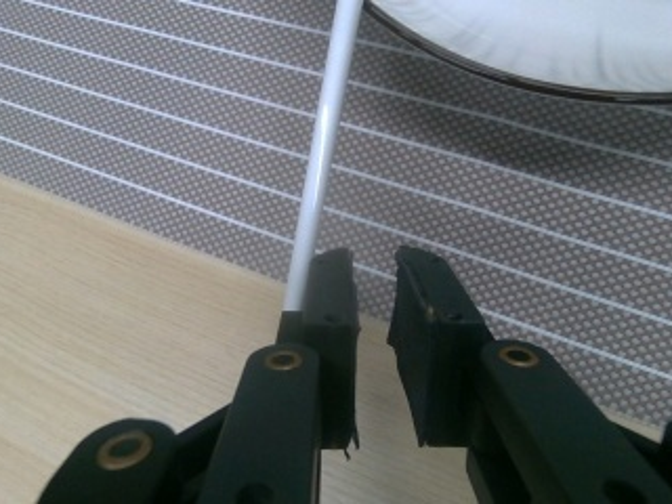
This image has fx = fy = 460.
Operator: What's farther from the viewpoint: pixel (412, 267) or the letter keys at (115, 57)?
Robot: no letter keys visible
Operator: Find the striped mat. Give the pixel, then the depth in mm.
Robot: (538, 211), 123 millimetres
